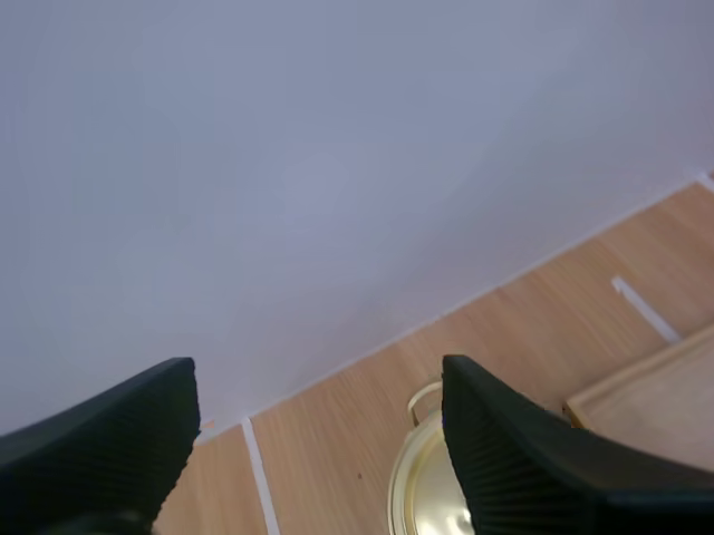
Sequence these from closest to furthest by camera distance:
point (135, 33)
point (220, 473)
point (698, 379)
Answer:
point (135, 33) < point (698, 379) < point (220, 473)

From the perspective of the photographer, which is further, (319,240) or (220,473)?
(220,473)

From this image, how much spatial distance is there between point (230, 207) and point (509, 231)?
0.28m

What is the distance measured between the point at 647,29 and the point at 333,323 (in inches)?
13.37

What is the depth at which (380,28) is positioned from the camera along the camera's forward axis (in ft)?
0.71

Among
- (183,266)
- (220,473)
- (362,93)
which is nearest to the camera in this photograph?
(362,93)

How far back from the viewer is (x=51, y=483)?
66 millimetres

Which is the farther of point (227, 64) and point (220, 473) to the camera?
point (220, 473)

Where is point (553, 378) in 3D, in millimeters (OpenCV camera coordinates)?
(193, 114, 441)

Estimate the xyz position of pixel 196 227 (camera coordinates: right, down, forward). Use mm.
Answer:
(-104, -24, 268)

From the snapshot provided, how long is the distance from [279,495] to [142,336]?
245 mm

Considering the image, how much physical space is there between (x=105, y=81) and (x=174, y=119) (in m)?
0.03

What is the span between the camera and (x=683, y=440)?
1.225ft

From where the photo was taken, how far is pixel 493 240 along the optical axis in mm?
425

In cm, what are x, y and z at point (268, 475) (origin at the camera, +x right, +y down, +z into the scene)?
(-10.6, 22.9, 47.3)

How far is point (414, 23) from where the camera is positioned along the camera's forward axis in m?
0.22

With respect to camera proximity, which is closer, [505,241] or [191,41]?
[191,41]

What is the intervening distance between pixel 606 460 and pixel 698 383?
1.433 ft

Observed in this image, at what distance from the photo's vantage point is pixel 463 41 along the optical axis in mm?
241

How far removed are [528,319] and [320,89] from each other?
0.36m

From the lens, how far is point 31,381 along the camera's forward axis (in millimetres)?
317

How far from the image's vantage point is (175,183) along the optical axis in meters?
0.24

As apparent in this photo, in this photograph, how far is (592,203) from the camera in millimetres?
450
